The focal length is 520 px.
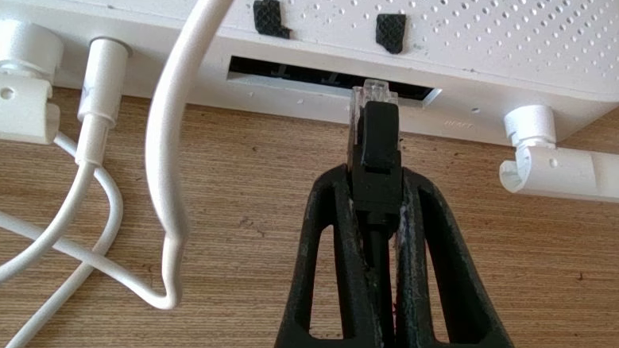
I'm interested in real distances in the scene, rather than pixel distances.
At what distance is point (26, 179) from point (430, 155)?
4.87 inches

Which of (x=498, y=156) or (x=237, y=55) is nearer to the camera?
(x=237, y=55)

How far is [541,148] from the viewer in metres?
0.16

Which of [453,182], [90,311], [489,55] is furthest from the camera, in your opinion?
[453,182]

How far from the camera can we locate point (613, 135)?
7.89 inches

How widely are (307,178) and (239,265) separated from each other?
35 millimetres

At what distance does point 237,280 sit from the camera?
5.62 inches

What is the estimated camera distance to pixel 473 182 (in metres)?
0.18

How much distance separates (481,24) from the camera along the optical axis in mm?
155

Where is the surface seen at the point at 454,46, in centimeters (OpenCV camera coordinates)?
(4.2, -3.7, 15.0)

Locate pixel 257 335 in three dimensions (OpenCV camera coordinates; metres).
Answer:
(-0.014, 0.044, 0.138)

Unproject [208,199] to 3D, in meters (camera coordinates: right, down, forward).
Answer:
(-0.029, 0.008, 0.150)

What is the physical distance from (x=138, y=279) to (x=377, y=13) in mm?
97

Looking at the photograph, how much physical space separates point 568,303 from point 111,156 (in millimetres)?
152

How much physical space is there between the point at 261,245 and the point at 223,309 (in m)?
0.02

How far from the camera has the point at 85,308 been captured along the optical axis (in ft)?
0.43

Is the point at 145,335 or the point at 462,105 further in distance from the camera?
the point at 462,105

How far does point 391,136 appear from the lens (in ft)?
0.40

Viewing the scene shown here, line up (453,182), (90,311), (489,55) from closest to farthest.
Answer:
(90,311)
(489,55)
(453,182)

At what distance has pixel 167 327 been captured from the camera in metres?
0.13

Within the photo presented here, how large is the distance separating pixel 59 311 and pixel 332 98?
0.310ft

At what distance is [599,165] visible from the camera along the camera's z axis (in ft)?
0.53
